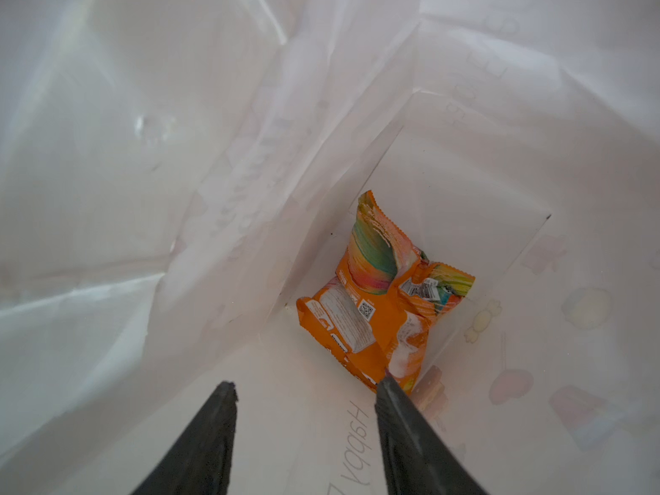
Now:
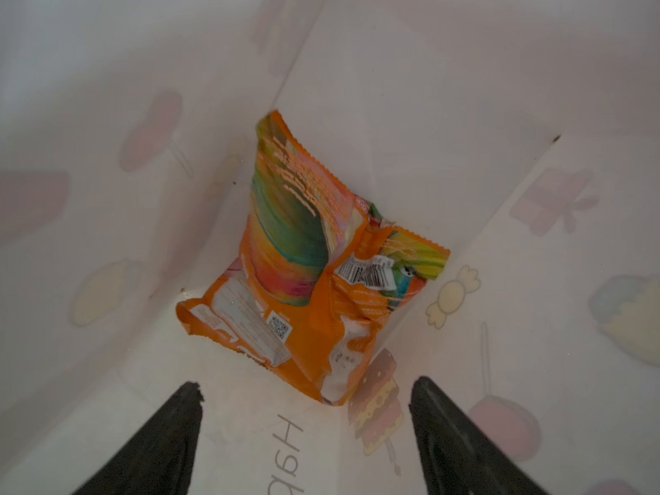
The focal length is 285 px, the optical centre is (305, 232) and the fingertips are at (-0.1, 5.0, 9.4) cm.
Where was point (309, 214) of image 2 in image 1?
[386, 245]
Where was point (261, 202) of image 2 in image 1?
[359, 235]
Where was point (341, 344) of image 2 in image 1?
[404, 328]
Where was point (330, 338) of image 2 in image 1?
[398, 319]
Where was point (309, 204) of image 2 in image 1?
[386, 240]
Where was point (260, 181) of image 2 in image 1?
[359, 225]
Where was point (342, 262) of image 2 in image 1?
[404, 282]
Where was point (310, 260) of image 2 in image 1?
[387, 269]
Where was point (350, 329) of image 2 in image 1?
[411, 318]
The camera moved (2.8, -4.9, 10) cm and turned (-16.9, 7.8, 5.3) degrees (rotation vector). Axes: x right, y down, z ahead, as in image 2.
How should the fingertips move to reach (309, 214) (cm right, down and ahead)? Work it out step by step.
Same point in image 1: (386, 245)
Lens distortion: small, but non-square pixels can throw off triangulation
Depth ≈ 12.6 cm
Right of the camera = (x - centre x) · depth / focal length = (309 - 305) · 12.6 / 285 = 0.2 cm
Down from the camera = (y - centre y) · depth / focal length = (214 - 232) · 12.6 / 285 = -0.8 cm
From the fingertips = (right, down, depth) - fingertips = (0.2, -0.8, 12.6) - (-0.1, 5.0, 9.4) = (0.3, -5.8, 3.2) cm
Between the fingers? no
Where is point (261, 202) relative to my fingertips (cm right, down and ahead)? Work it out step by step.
Same point in image 1: (359, 235)
Lens distortion: small
Without the rotation = (359, 235) rotated by (16.9, -7.8, -5.3) degrees = (317, 146)
Parallax in x = 317 - 261 = 56 px
Pixels from centre = 317 - 305 = 12 px
Depth = (focal length · move right - pixels from centre · move ahead) / parallax = (285 · 2.8 - 12 · 10) / 56 = (798 - 120) / 56 = 678 / 56 = 12.1 cm
Right of the camera = (x - centre x) · depth / focal length = (261 - 305) · 12.1 / 285 = -1.9 cm
Down from the camera = (y - centre y) · depth / focal length = (202 - 232) · 12.1 / 285 = -1.3 cm
From the fingertips = (right, down, depth) - fingertips = (-1.9, -1.3, 12.1) - (-0.1, 5.0, 9.4) = (-1.8, -6.3, 2.7) cm
Between the fingers? no
